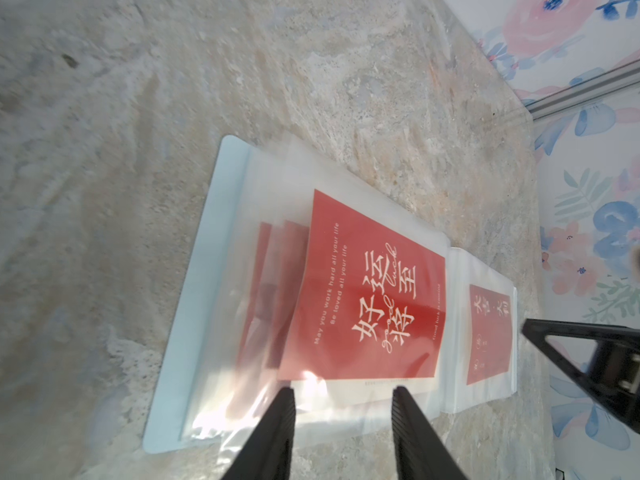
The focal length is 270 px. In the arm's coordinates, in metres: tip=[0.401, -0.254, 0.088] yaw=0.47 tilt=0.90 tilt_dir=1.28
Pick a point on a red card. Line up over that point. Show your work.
Red card: at (490, 304)
Going straight down, the gripper lands at: (284, 368)
Error right in the image ≈ 0.284 m
Error up in the image ≈ 0.013 m
Image right, in the arm's axes = (cos(yaw), sin(yaw)) = (cos(0.47), sin(0.47)) = (0.892, 0.453)
Image up, in the arm's axes = (-sin(yaw), cos(yaw)) = (-0.453, 0.892)
Move = error right × image right + error up × image up = 0.284 × (0.892, 0.453) + 0.013 × (-0.453, 0.892) = (0.247, 0.140) m
Target = tip + move = (0.401, -0.254) + (0.247, 0.140) = (0.648, -0.114) m
Distance to move = √(0.247² + 0.140²) = 0.284 m
Lined up to begin with (within 0.02 m)? 0.284 ≥ 0.02, so no
